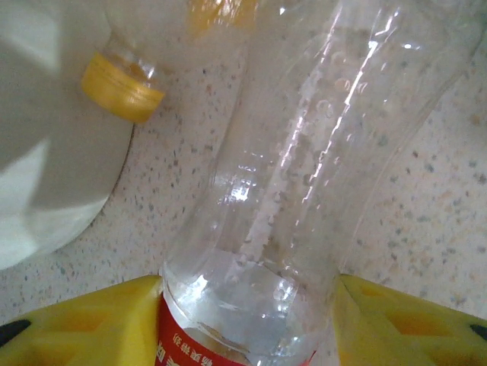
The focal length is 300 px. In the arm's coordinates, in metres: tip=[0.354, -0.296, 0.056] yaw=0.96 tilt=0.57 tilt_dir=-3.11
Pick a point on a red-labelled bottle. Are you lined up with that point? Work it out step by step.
Red-labelled bottle: at (259, 252)
Going straight down, the gripper lands at: (247, 291)
Offset right in the image ≈ -0.009 m (measured in the arm's xy plane; from this camera angle, the point appears right of the landing spot)
Offset up in the image ≈ 0.004 m
Image right, in the arm's axes = (cos(yaw), sin(yaw)) = (cos(0.96), sin(0.96)) = (0.574, 0.819)
Image up, in the arm's axes = (-sin(yaw), cos(yaw)) = (-0.819, 0.574)
Move = offset right × image right + offset up × image up = -0.009 × (0.574, 0.819) + 0.004 × (-0.819, 0.574) = (-0.008, -0.005) m
New position = tip + move = (0.354, -0.296) + (-0.008, -0.005) = (0.346, -0.301) m
Length of the move = √((-0.008)² + (-0.005)²) = 0.009 m
Lined up (within 0.02 m)? 0.009 < 0.02, so yes
